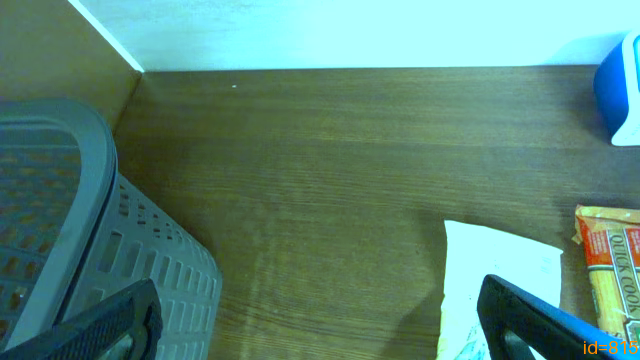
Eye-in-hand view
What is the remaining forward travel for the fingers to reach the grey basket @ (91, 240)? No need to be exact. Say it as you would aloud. seven centimetres
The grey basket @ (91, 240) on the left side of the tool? yes
